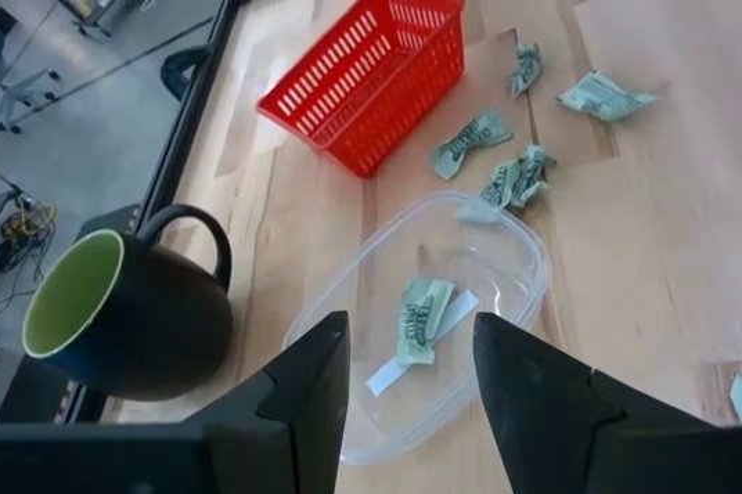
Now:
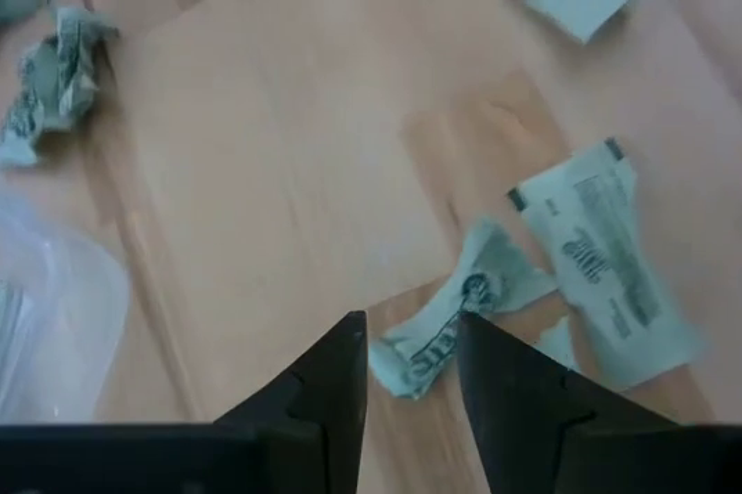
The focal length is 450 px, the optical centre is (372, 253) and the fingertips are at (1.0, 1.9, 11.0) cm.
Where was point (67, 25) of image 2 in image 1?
[539, 154]
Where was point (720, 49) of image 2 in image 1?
out of view
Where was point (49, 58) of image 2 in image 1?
[516, 169]
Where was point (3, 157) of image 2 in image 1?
[473, 215]
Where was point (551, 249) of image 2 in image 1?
out of view
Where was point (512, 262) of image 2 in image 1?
out of view
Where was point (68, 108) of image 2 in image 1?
[527, 196]
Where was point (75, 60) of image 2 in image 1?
[535, 172]
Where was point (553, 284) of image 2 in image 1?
out of view
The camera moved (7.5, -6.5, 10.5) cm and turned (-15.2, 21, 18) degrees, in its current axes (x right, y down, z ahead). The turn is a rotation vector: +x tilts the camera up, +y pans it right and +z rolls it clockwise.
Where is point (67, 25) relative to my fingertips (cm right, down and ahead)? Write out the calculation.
In image 1: (539, 154)
Lens distortion: small
Corrected for the turn = (539, 154) rotated by (15.2, -21, -18) degrees = (317, 3)
Disparity in x = 317 - 67 = 250 px
Pixels from centre = 317 - 372 = -55 px
Depth = (focal length * move right - pixels from centre * move ahead) / disparity = (450 * 7.5 - (-55) * 10.5) / 250 = (3375 - (-577.5)) / 250 = 3952.5 / 250 = 15.8 cm
Right of the camera ~ -10.9 cm
Down from the camera ~ -8.1 cm
From the fingertips = (right, down, depth) - fingertips = (-10.9, -8.1, 15.8) - (1.0, 1.9, 11.0) = (-11.9, -10.0, 4.8) cm
Is that point where the fingertips would close? no
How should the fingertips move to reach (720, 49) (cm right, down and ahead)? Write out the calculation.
In image 1: out of view, so can't triangulate
Estimated depth ~ 12.4 cm
Right of the camera = (x - centre x) * depth / focal length = (720 - 372) * 12.4 / 450 = 9.6 cm
Down from the camera = (y - centre y) * depth / focal length = (49 - 253) * 12.4 / 450 = -5.6 cm
From the fingertips = (right, down, depth) - fingertips = (9.6, -5.6, 12.4) - (1.0, 1.9, 11.0) = (8.6, -7.5, 1.4) cm
Is that point where the fingertips would close? no
